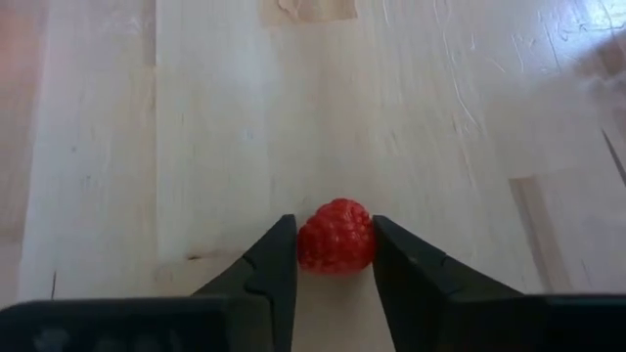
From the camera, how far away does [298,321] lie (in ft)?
0.344

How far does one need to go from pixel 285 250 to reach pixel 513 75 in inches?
4.66

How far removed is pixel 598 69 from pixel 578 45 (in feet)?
0.042

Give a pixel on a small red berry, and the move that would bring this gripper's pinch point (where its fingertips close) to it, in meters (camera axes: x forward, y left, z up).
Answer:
(335,238), offset (-0.014, 0.003, -0.001)

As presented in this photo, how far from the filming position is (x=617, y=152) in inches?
4.74

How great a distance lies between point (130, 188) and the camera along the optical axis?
0.381 feet

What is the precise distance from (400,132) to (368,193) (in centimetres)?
2.8

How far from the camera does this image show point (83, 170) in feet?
0.385

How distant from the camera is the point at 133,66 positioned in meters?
0.128

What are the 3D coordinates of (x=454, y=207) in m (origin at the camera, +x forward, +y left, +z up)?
(0.116, -0.053, -0.013)

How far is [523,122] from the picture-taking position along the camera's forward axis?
12.4 centimetres

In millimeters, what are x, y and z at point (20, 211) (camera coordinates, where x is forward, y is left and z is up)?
(113, 106, -14)

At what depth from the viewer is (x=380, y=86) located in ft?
0.418

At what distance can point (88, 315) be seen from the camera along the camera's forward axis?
3.3 centimetres

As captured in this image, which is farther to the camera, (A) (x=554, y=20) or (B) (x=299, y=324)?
(A) (x=554, y=20)

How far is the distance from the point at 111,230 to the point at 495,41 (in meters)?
0.169
